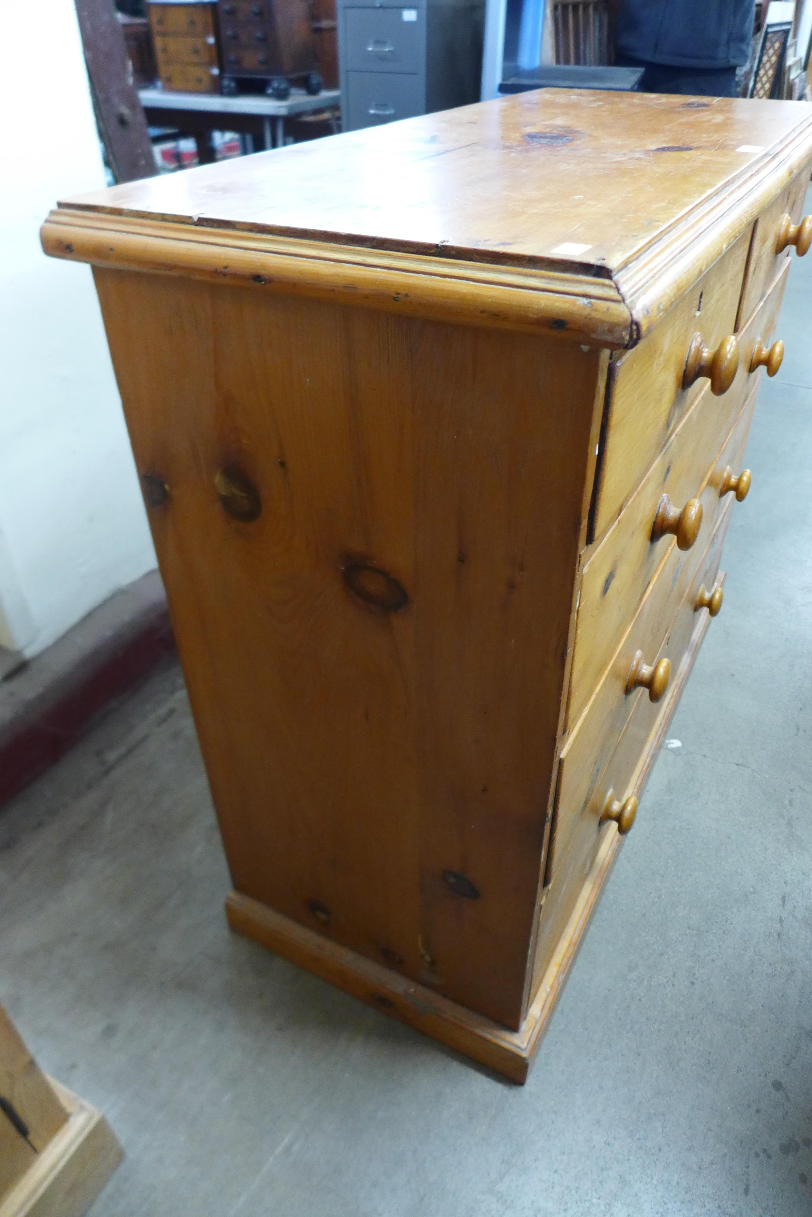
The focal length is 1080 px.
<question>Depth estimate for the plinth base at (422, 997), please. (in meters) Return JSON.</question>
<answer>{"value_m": 1.401}</answer>
